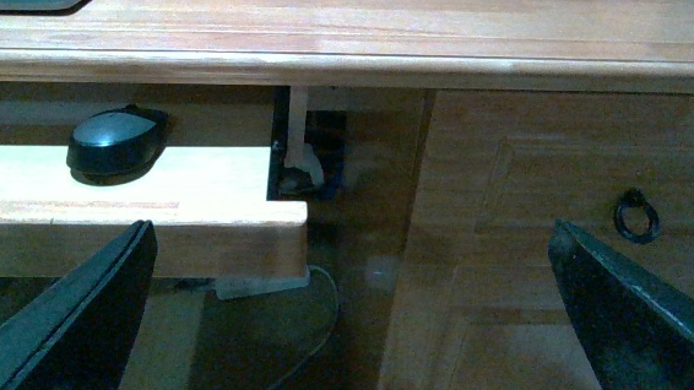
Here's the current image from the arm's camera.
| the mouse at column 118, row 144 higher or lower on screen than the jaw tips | higher |
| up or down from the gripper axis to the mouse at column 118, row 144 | down |
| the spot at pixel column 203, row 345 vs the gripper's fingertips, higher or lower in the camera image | lower |
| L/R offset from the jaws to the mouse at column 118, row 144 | left: 13 centimeters |
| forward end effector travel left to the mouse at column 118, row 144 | 21 centimeters |
